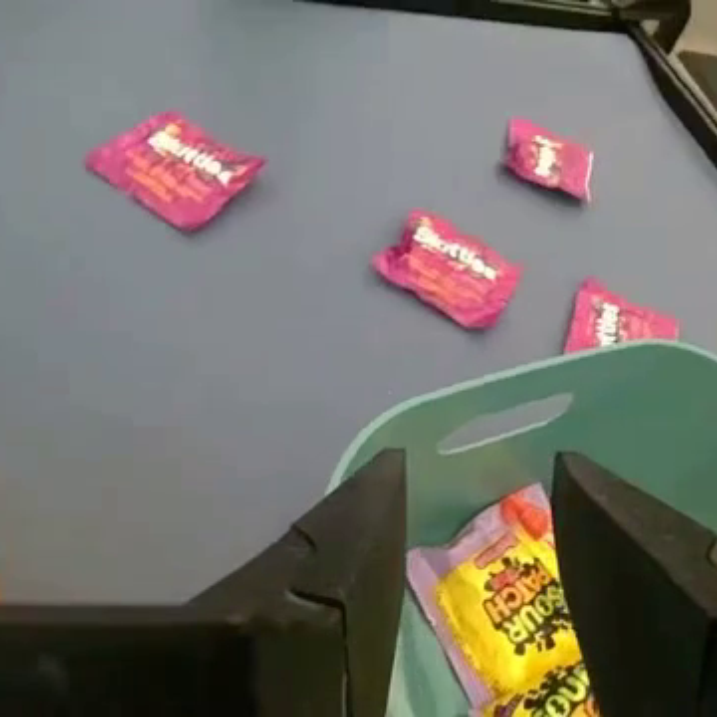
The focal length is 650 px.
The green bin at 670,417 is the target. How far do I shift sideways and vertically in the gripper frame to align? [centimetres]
9.0 cm right / 6.0 cm down

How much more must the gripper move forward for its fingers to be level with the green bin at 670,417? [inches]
5.7 in

